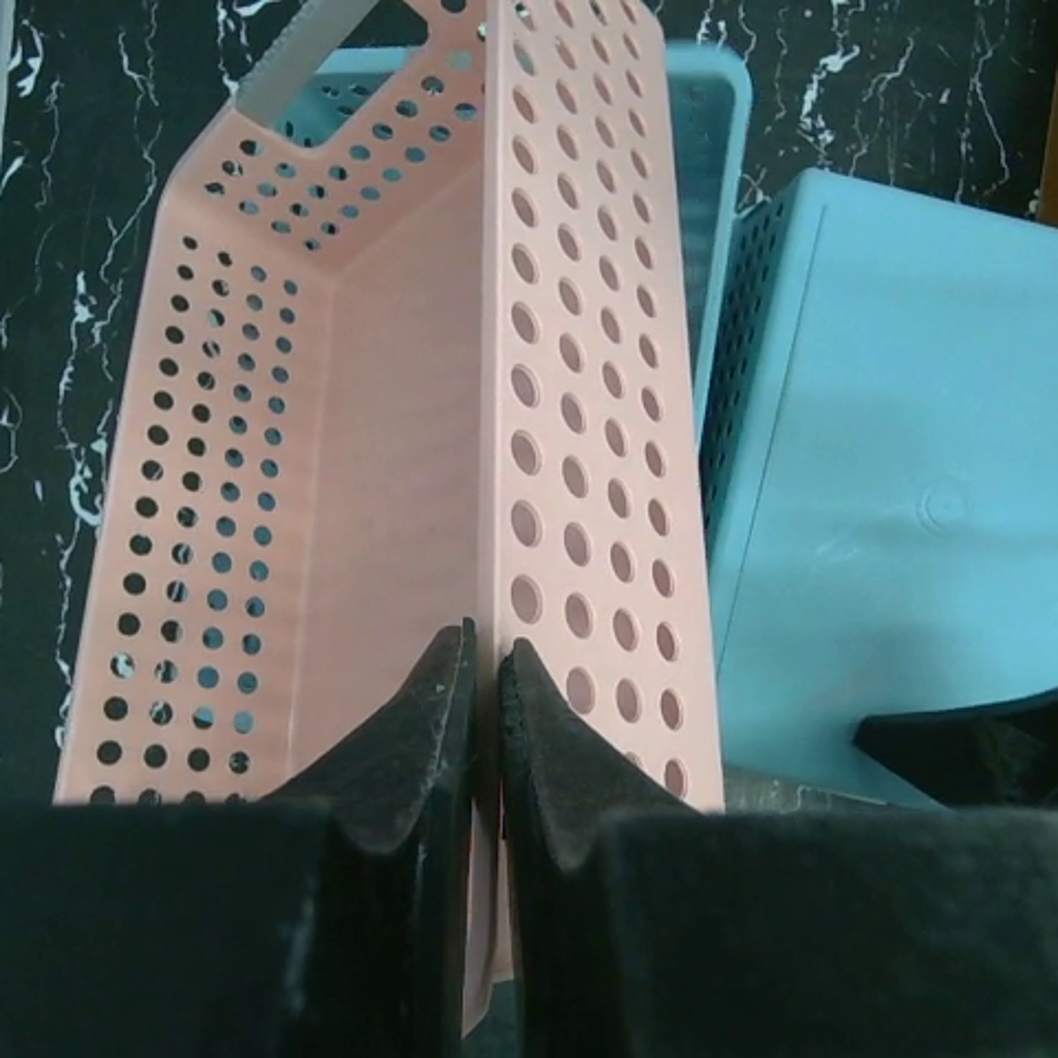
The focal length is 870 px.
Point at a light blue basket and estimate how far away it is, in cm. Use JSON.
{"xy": [948, 384], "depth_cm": 37.6}
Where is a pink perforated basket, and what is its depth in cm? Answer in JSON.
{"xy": [406, 417], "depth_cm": 28.3}
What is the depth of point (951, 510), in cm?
37.6
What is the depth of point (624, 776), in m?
0.082
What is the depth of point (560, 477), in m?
0.163
